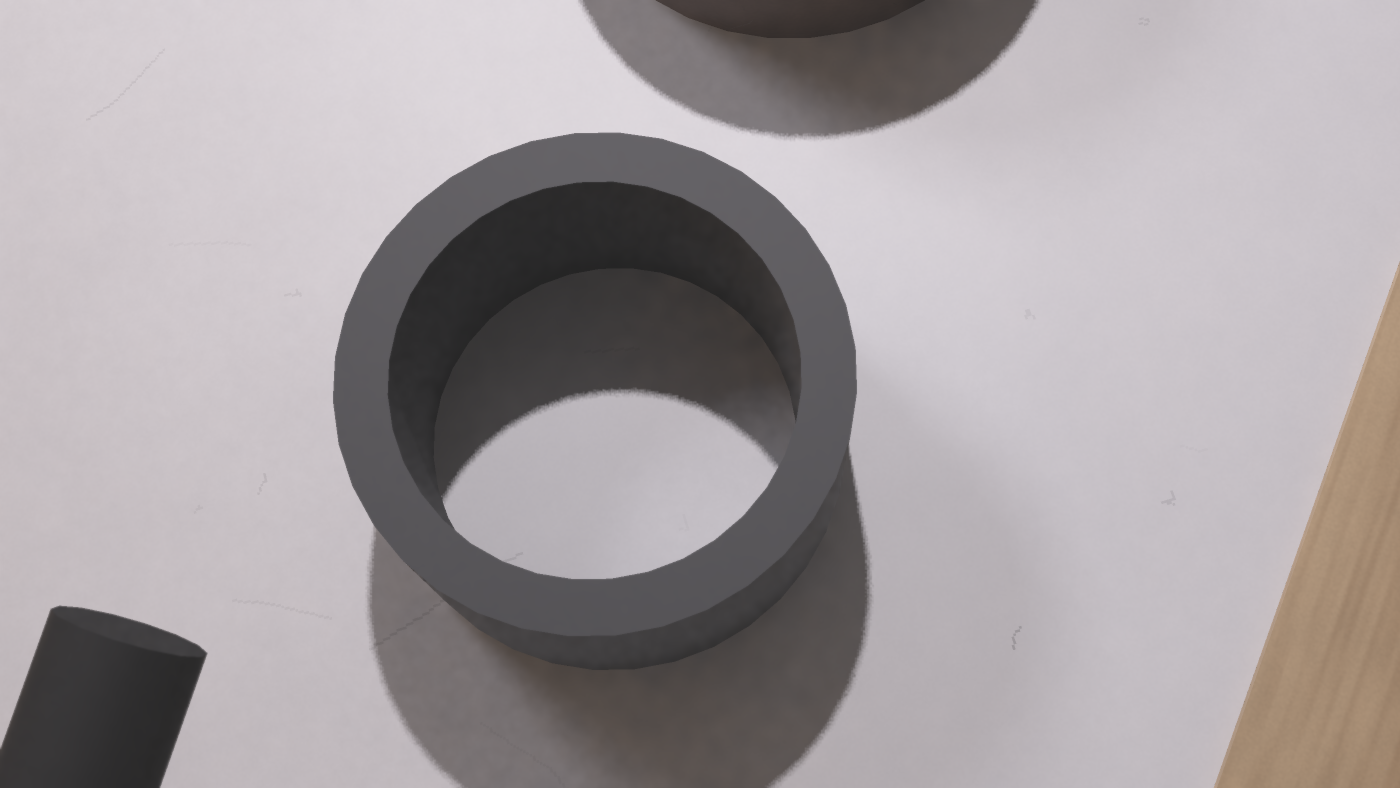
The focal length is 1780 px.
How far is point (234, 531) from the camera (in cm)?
37.0
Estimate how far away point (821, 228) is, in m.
0.384
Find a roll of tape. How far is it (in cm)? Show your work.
Pixel: (534, 243)
Edge pixels: (426, 581), (784, 206)
Span in pixels = √((784 - 426)² + (581 - 206)²) = 518 px
True span ≈ 9.6 cm
Depth = focal length · true span / span in pixels = 1780 · 9.6 / 518 = 33.0 cm
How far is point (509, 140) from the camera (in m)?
0.392
